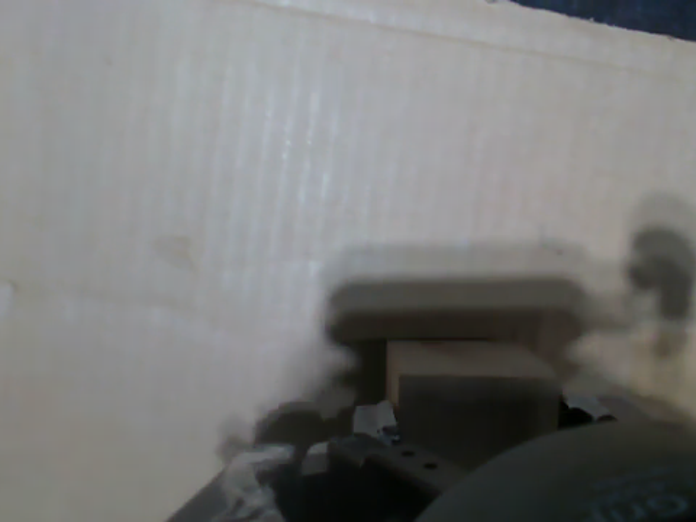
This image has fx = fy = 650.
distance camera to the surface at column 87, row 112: 9 inches
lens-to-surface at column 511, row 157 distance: 10 inches
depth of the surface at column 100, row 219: 9 inches
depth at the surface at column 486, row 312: 10 inches
